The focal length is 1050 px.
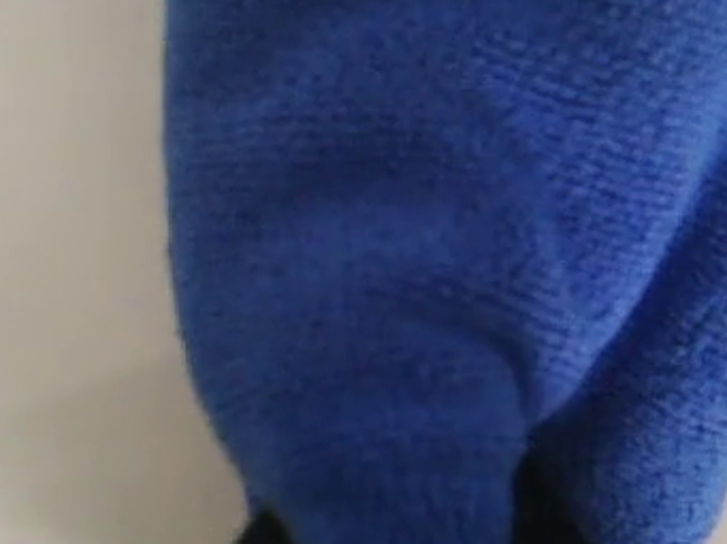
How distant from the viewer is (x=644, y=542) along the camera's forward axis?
0.385 ft

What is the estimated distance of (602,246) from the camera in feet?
0.346

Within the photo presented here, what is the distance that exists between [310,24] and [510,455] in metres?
0.045

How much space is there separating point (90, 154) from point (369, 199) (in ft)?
0.147

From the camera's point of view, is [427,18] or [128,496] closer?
[427,18]

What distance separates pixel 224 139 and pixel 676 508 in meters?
0.064

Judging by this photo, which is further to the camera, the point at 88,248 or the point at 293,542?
the point at 88,248

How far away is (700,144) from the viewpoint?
0.108 meters

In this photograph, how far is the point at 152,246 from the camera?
130 mm

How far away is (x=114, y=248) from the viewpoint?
0.423ft

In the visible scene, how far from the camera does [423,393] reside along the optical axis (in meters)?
0.092

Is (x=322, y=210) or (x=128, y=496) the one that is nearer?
(x=322, y=210)

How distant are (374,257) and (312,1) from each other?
26 mm

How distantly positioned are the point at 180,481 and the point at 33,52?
0.180 ft

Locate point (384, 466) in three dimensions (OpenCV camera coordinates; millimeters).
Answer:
(2, 16, 88)

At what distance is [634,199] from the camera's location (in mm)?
105

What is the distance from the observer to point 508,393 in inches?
3.78

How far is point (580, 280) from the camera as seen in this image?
0.343 ft

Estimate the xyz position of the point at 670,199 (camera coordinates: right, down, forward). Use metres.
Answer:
(0.032, -0.007, 0.107)

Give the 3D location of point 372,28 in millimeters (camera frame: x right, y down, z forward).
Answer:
(1, -23, 101)
